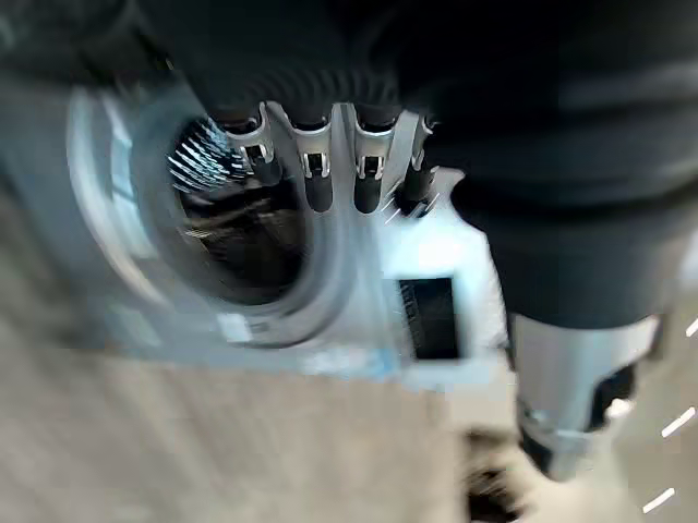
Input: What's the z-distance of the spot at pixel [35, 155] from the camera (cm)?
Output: 53.4cm
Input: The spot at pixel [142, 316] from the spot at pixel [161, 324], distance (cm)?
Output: 4.5cm
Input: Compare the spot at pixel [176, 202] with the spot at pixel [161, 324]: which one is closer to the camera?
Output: the spot at pixel [176, 202]
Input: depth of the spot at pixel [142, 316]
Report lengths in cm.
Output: 62.7cm
